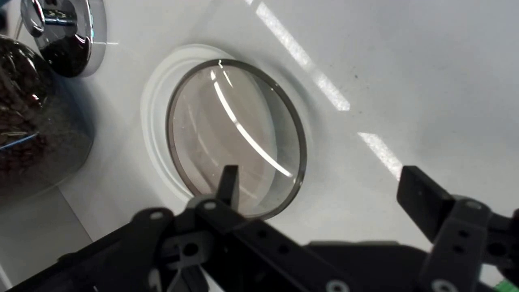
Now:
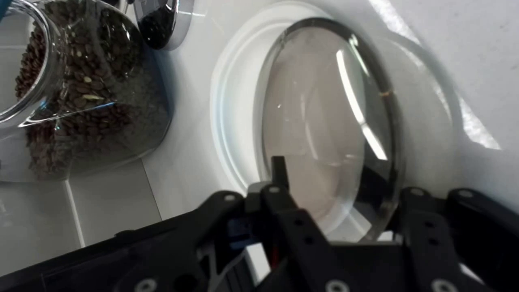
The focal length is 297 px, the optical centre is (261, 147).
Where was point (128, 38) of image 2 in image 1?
[34, 68]
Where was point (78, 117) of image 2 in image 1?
[1, 153]
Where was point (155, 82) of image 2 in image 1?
[72, 109]
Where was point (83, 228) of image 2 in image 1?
[5, 267]
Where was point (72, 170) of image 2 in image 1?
out of view
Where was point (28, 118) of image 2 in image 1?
out of view
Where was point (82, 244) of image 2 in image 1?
[7, 283]
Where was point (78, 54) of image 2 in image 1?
out of view
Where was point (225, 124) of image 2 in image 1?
[155, 139]
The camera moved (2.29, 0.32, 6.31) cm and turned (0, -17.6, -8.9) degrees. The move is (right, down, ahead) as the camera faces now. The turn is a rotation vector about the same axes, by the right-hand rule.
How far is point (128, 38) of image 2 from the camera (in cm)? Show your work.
Match in image 1: (34, 68)
Lens distortion: small
Without the rotation = (34, 68) rotated by (0, 17.6, 8.9) degrees = (166, 57)
Shift in x = 166 - 128 = 38 px
Pixels from centre = 166 - 261 = -95 px
Depth = (focal length * move right - pixels from centre * move ahead) / shift = (297 * 2.29 - (-95) * 6.31) / 38 = (680.13 - (-599.45)) / 38 = 1279.58 / 38 = 33.7 cm
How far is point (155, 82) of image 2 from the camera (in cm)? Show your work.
Match in image 1: (72, 109)
Lens distortion: small
Without the rotation = (72, 109) rotated by (0, 17.6, 8.9) degrees = (189, 95)
Shift in x = 189 - 155 = 34 px
Pixels from centre = 189 - 261 = -72 px
Depth = (focal length * move right - pixels from centre * move ahead) / shift = (297 * 2.29 - (-72) * 6.31) / 34 = (680.13 - (-454.32)) / 34 = 1134.45 / 34 = 33.4 cm
